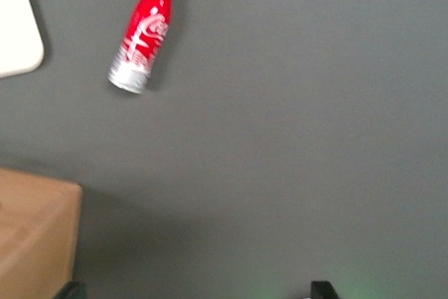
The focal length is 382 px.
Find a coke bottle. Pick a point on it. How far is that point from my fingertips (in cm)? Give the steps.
Where the fingertips would meet: pixel (194, 289), depth ≈ 15.5 cm
Coke bottle: pixel (144, 29), depth ≈ 52.4 cm
Forward = object depth − fingertip depth = 52.4 − 15.5 = 36.9 cm
Right of the fingertips ≈ -9.2 cm
Down from the fingertips ≈ -23.2 cm
Total distance = √(forward² + right² + down²) = √(36.9² + (-9.2)² + (-23.2)²) = 44.5 cm
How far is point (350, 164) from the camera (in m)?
0.65
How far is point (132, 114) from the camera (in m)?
0.61
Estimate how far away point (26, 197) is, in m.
0.56
